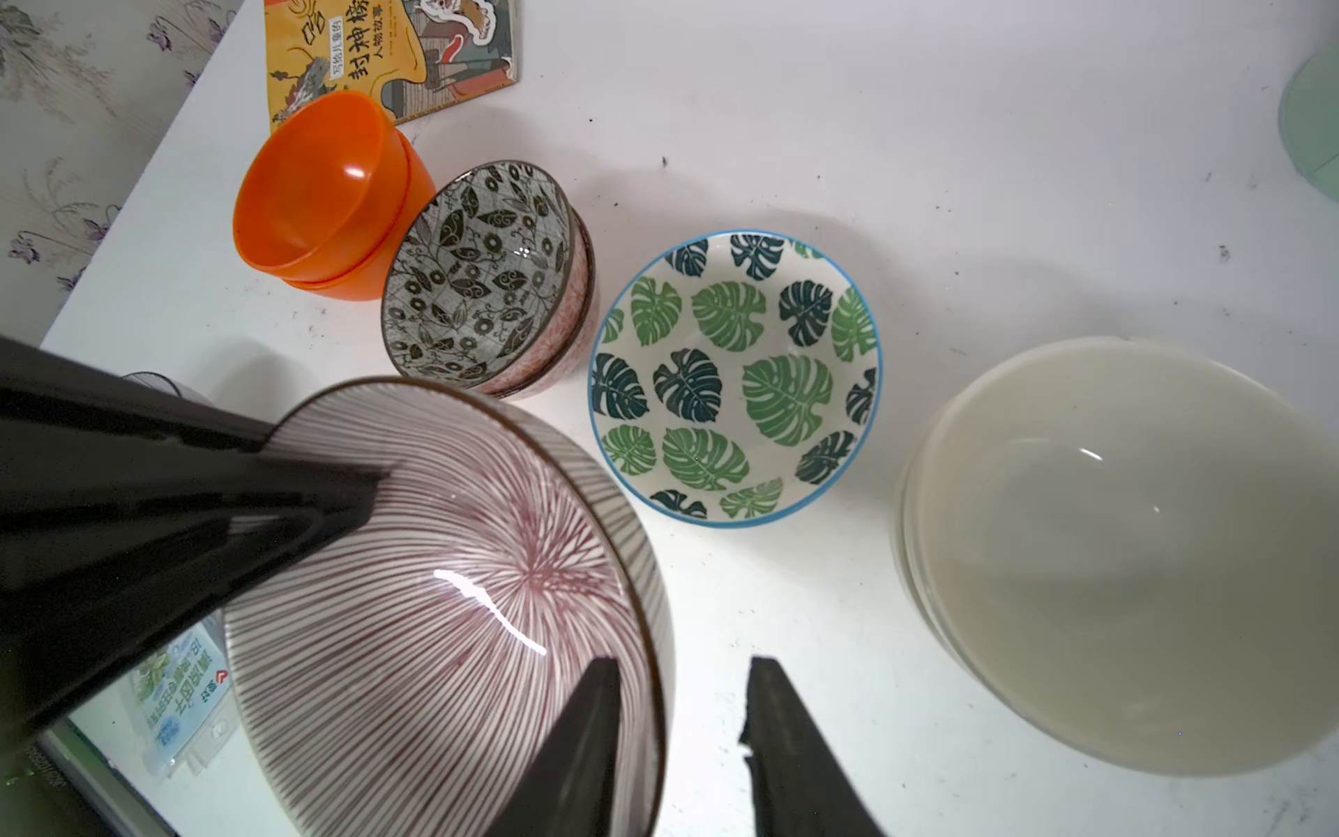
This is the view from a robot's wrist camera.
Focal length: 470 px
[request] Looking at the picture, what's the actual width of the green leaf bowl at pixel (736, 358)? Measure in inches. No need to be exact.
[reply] I'd say 5 in.
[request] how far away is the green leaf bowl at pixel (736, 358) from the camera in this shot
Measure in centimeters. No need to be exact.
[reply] I'd say 24 cm.
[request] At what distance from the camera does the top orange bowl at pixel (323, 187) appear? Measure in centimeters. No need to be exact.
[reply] I'd say 31 cm.
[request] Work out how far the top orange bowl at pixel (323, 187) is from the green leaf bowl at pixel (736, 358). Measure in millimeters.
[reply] Straight line: 296 mm.
